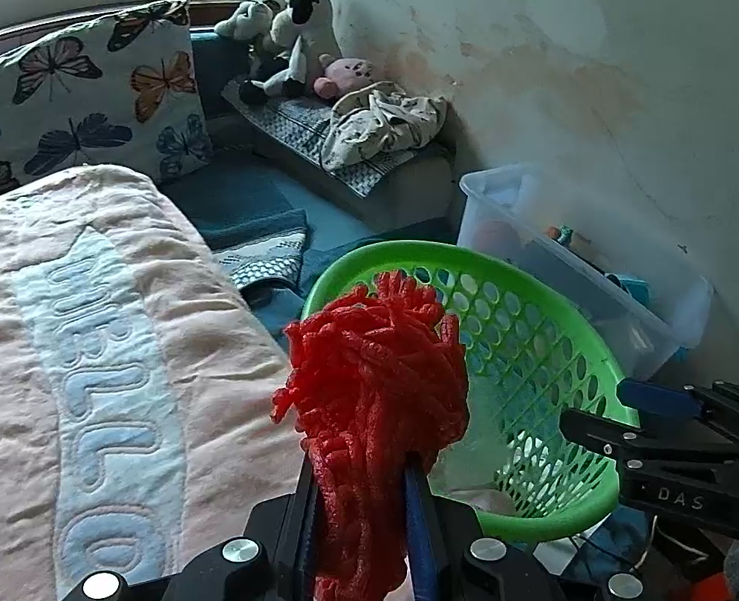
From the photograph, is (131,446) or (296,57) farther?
(296,57)

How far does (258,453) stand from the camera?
0.223m

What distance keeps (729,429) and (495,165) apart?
88.2cm

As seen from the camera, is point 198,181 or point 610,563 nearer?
point 610,563

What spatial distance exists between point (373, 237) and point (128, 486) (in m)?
0.837

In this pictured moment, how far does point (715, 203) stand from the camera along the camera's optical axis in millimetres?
643

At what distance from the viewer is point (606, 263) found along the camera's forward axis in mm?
846

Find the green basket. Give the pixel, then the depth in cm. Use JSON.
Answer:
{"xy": [552, 365], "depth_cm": 40.2}

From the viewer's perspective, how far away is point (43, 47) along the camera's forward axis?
0.720 meters

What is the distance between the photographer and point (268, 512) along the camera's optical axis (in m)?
0.088

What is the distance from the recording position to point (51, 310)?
27.1 cm

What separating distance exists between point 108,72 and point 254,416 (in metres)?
1.020

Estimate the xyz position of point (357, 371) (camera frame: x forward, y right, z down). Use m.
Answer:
(0.117, -0.003, 0.018)

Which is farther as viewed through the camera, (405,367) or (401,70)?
(401,70)

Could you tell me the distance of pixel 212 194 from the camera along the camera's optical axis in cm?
103.6

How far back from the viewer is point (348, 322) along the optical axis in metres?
0.120

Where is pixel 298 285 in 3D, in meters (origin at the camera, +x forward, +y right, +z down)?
(0.801, -0.124, -0.027)

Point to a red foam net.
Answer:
(373, 395)

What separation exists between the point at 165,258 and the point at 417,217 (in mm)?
759
